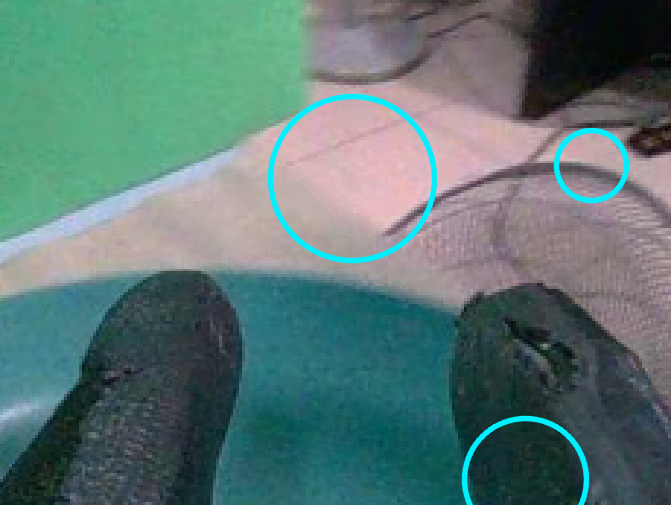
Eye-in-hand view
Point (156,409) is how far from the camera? 7.0 centimetres
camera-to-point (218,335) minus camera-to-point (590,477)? 2.0 centimetres
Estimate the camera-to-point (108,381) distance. 7.4 centimetres
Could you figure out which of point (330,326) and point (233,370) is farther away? Point (330,326)
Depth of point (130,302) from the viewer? 8.9 centimetres
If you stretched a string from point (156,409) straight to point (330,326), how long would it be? 10.4 centimetres
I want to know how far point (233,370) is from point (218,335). 0.5 centimetres
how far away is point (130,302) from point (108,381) 1.6 centimetres
